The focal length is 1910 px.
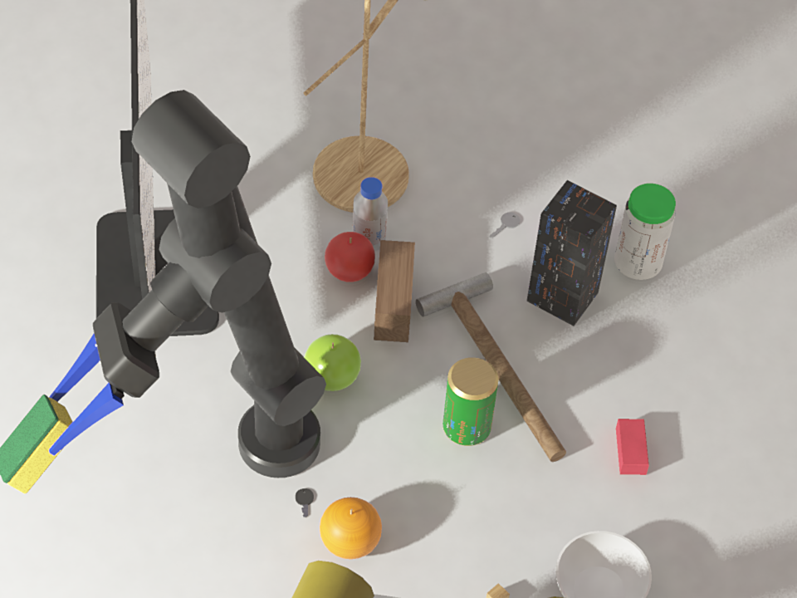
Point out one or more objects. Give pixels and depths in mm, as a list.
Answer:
- can (470, 401): 2467 mm
- block (394, 291): 2626 mm

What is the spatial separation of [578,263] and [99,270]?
67.6 centimetres

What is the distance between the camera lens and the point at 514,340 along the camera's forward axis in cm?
266.5

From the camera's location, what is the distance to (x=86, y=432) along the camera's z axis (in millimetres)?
2548

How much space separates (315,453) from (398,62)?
0.731 meters

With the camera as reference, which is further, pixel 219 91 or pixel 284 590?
pixel 219 91

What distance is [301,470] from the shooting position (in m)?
2.517

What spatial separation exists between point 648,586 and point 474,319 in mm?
470

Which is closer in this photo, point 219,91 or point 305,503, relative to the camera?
point 305,503

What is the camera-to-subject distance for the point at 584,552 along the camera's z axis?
2.449m

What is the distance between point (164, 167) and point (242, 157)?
8.0 centimetres

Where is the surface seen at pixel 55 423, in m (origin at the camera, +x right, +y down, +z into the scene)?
(-0.377, 0.136, 2.098)

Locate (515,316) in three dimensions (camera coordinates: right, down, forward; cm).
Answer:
(16.6, 2.4, 268.9)

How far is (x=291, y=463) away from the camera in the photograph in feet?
8.182

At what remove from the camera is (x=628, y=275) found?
2727mm

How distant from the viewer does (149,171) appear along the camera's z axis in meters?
2.492

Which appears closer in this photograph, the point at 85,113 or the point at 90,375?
the point at 90,375

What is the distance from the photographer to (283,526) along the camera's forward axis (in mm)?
2477
